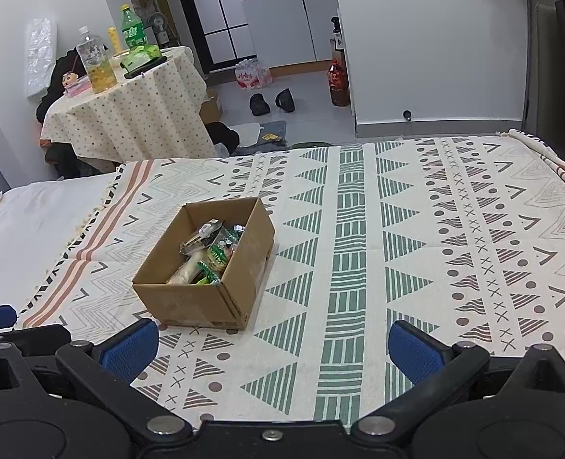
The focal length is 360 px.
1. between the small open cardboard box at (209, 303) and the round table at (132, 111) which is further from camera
I'd go with the round table.
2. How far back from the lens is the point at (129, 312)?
Close to 582mm.
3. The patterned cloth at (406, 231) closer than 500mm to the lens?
Nope
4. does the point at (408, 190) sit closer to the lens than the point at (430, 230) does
Nope
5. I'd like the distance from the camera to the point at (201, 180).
The camera is 897mm from the point at (201, 180).
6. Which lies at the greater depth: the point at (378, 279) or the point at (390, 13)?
The point at (390, 13) is further away.
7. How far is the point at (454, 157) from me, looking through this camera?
The depth is 717mm.
